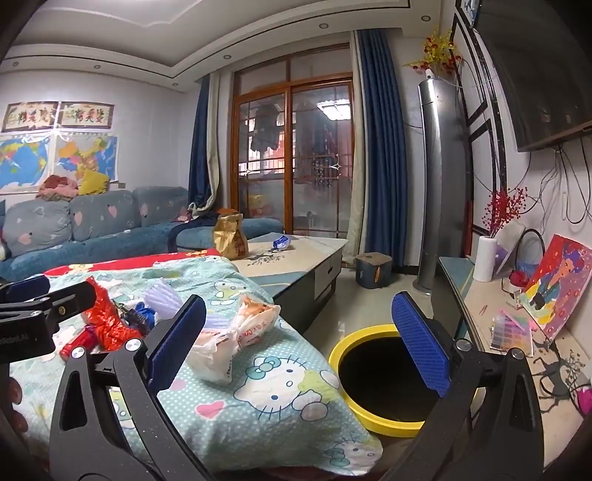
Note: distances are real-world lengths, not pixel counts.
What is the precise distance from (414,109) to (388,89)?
321 millimetres

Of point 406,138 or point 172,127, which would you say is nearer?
point 406,138

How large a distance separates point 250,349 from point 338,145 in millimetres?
2504

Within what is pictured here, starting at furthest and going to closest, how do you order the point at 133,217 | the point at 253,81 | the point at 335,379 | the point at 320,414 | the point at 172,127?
1. the point at 172,127
2. the point at 253,81
3. the point at 133,217
4. the point at 335,379
5. the point at 320,414

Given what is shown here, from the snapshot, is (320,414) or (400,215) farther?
(400,215)

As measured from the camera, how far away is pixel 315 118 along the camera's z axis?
2.458 meters

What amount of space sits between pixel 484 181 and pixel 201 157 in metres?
3.054

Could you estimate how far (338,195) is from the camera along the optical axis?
98.76 inches

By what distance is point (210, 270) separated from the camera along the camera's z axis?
549 millimetres

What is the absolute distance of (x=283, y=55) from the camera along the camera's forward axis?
7.675 feet

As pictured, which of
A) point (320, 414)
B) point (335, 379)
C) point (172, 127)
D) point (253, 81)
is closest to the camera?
point (320, 414)

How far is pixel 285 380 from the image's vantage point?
0.229 metres

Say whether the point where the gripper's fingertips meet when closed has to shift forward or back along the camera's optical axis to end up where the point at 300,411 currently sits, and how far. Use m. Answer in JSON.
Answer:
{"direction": "forward", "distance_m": 0.066}

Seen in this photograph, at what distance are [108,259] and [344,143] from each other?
2662mm

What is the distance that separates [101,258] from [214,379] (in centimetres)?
200.9

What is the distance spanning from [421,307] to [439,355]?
1.664 m

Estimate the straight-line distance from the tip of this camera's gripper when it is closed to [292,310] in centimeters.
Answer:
92.0

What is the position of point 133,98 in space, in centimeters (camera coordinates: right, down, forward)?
(-237.2, -201.1, 223.8)

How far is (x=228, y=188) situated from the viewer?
9.561 feet

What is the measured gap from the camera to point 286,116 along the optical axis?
250.0cm

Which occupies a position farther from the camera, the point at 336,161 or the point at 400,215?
the point at 336,161

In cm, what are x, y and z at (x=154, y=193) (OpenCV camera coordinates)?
(-190.8, -57.2, 261.8)

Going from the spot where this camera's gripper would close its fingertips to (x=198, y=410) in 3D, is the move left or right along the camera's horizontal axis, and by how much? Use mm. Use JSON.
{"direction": "left", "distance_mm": 102}

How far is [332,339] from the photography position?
115.9cm

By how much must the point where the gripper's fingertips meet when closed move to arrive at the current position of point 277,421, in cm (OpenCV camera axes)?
(-2.0, 16.1, 5.2)

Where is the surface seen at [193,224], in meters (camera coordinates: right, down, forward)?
(-1.106, -0.119, 2.297)

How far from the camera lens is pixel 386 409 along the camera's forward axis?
0.383m
